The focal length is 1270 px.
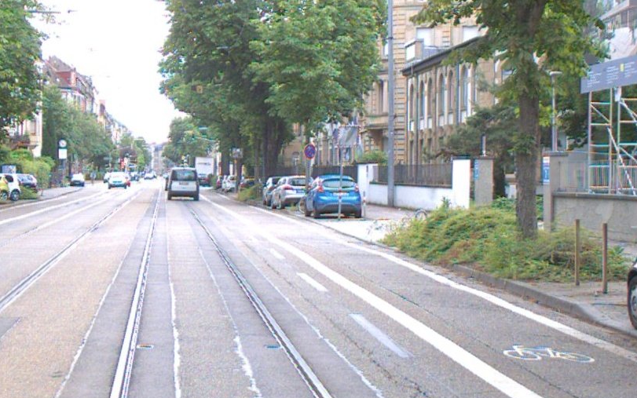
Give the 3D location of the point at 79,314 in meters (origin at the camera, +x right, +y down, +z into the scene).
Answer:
(-2.61, 1.20, 13.73)

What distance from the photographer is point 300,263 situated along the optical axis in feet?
72.4

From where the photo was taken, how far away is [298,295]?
53.5 feet

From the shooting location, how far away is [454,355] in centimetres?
1138

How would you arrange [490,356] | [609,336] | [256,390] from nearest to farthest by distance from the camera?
[256,390] < [490,356] < [609,336]

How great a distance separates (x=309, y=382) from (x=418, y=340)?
2950 mm

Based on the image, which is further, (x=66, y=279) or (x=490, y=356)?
(x=66, y=279)

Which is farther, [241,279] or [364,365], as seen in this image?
[241,279]

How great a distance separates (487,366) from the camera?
10772mm

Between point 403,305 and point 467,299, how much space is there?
1.48 meters

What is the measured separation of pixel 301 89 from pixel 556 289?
3583 centimetres

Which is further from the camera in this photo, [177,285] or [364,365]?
[177,285]

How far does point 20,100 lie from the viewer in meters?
72.2

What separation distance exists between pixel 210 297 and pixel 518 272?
5.92 meters

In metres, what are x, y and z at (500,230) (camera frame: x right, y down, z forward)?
(2.87, 0.47, 20.56)

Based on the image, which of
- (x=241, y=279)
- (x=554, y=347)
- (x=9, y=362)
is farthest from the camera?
(x=241, y=279)

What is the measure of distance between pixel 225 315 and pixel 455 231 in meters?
11.5

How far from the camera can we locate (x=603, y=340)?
1326 cm

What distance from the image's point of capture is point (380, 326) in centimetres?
1325

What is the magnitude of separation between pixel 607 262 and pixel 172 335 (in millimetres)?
9456

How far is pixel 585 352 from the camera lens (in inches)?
475

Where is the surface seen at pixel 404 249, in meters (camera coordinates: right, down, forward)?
(1.82, 1.02, 27.52)

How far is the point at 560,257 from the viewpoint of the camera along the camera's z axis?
20345 millimetres
